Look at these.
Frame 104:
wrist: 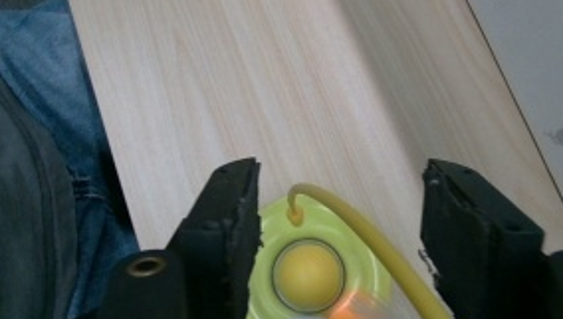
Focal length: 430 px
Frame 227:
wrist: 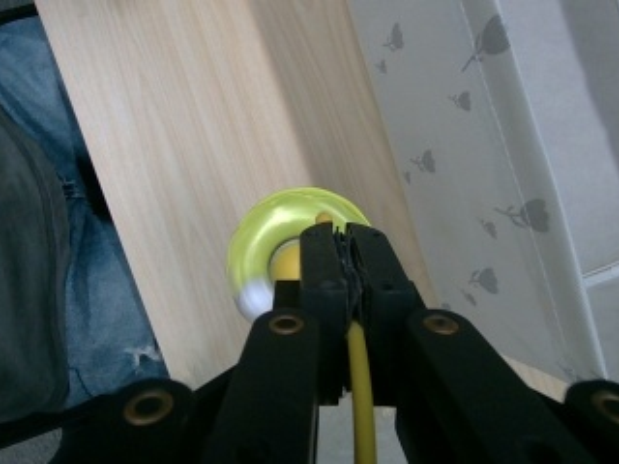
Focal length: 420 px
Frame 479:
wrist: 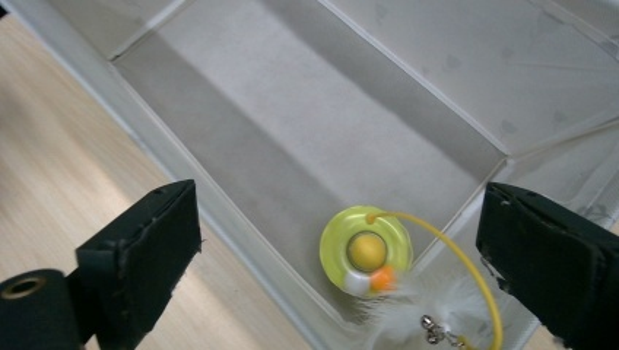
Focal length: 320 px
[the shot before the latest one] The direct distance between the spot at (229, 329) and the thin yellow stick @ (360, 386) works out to 332mm.
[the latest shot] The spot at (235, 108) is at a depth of 394mm.
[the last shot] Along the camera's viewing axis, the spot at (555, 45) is 248mm out.
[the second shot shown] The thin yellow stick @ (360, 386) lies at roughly 72mm from the camera.
